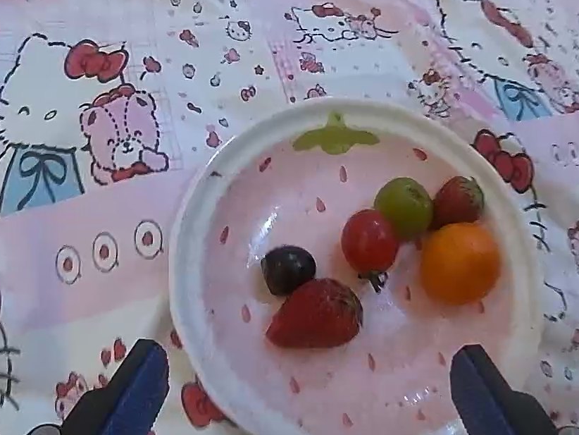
**Looking at the picture, what's the actual width of the red cherry tomato at (369,244)? In cm, please. Roughly is fine.**
3 cm.

**please estimate depth for the orange fruit at (459,269)
[a] 34 cm [b] 21 cm**
b

**At what distance from the camera does the red cherry tomato at (369,244) appear?
[a] 21 cm [b] 35 cm [c] 59 cm [d] 97 cm**
a

